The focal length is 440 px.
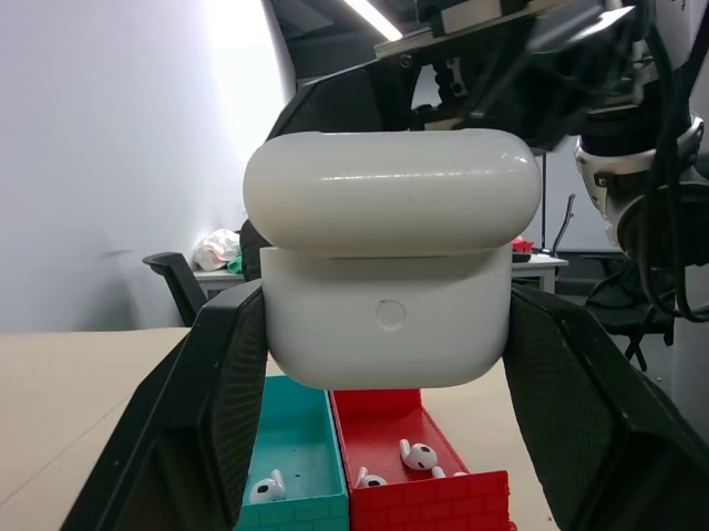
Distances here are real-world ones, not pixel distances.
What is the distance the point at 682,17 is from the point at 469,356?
10.24 inches

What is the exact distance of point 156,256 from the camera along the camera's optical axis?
939mm

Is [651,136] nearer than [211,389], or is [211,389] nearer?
[211,389]

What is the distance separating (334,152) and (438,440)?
285 millimetres

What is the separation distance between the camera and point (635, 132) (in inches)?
10.66

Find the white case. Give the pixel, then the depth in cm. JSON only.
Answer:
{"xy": [388, 299], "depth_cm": 8.4}

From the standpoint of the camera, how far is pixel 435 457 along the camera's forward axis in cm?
27.8

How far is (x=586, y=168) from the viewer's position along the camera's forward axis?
1.000 feet

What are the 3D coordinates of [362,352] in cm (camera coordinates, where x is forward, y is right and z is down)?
(8.5, 0.2, 1.7)

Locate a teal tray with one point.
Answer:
(293, 444)

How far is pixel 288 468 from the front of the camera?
0.922 feet

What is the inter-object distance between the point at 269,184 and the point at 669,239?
29.3 centimetres

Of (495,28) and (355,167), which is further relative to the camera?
(495,28)

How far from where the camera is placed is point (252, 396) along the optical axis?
0.262 feet

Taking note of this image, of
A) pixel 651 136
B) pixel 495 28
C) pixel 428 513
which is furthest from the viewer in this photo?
pixel 651 136

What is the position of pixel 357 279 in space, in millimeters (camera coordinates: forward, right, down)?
(84, 1, 3)

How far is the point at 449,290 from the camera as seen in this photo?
0.083 metres

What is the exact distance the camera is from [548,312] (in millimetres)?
76

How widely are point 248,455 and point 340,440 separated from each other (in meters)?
0.192
